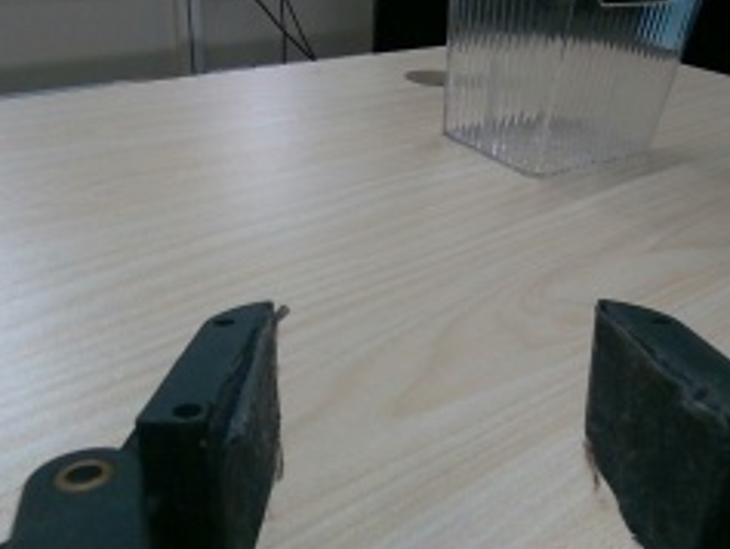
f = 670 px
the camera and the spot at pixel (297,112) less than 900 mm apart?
yes
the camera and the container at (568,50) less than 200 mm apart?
no
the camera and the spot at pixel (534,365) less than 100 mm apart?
no
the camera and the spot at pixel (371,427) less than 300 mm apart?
yes
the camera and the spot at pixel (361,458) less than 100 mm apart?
no
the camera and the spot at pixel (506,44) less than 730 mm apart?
yes
